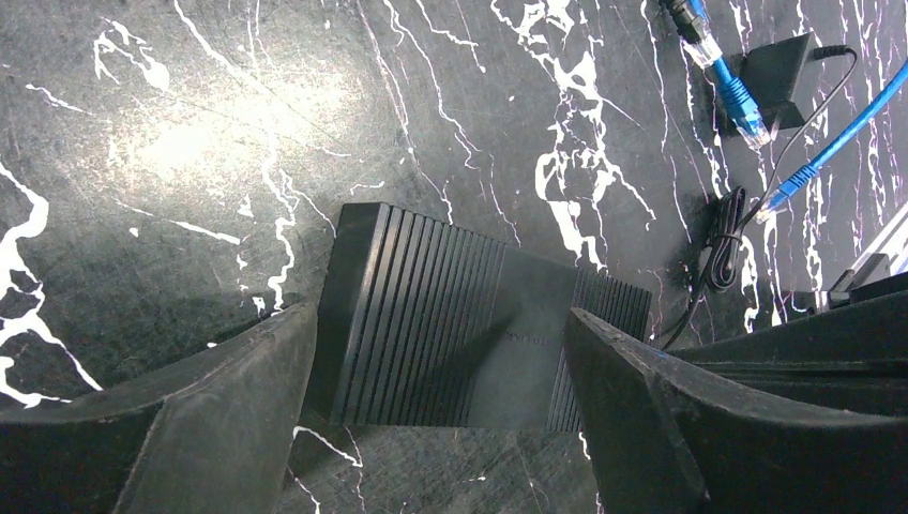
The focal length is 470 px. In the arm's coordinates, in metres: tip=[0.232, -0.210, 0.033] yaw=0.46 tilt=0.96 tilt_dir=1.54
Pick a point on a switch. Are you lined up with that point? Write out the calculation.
Switch: at (427, 288)
Going straight down, the gripper lands at: (438, 316)
Gap right in the picture ~ -0.005 m
Gap up in the picture ~ 0.010 m
Picture right, in the arm's axes = (cos(yaw), sin(yaw)) = (cos(0.46), sin(0.46)) = (0.896, 0.444)
Picture up, in the arm's axes = (-sin(yaw), cos(yaw)) = (-0.444, 0.896)
Move = gap right * picture right + gap up * picture up = -0.005 * (0.896, 0.444) + 0.010 * (-0.444, 0.896) = (-0.009, 0.007) m
New position = tip + move = (0.232, -0.210) + (-0.009, 0.007) = (0.223, -0.203) m
Distance to move = sqrt((-0.009)**2 + 0.007**2) = 0.011 m
Lined up (within 0.02 m)? 0.011 < 0.02, so yes
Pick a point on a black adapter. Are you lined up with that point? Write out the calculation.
Black adapter: at (776, 71)
Going straight down, the gripper lands at: (438, 316)
Gap right in the picture ~ 0.241 m
Gap up in the picture ~ 0.123 m
Picture right, in the arm's axes = (cos(yaw), sin(yaw)) = (cos(0.46), sin(0.46)) = (0.896, 0.444)
Picture up, in the arm's axes = (-sin(yaw), cos(yaw)) = (-0.444, 0.896)
Move = gap right * picture right + gap up * picture up = 0.241 * (0.896, 0.444) + 0.123 * (-0.444, 0.896) = (0.161, 0.217) m
New position = tip + move = (0.232, -0.210) + (0.161, 0.217) = (0.393, 0.007) m
Distance to move = sqrt(0.161**2 + 0.217**2) = 0.270 m
Lined up (within 0.02 m)? 0.270 >= 0.02, so no
